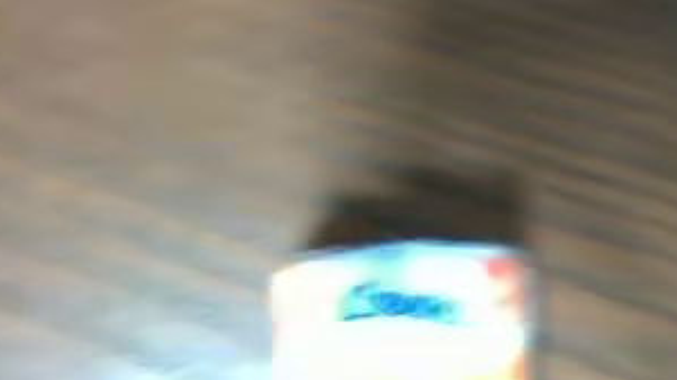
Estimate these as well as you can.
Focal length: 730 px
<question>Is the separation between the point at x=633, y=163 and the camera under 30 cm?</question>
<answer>Yes.</answer>
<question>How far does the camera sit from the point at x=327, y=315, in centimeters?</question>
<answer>15.1 cm.</answer>
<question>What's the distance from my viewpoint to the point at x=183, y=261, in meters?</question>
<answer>0.189 m.</answer>
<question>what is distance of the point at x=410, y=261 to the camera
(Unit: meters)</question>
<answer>0.147 m.</answer>
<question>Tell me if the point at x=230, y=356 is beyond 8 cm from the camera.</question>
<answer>Yes.</answer>
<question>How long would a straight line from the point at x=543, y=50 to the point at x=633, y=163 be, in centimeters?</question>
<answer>3.8 cm.</answer>
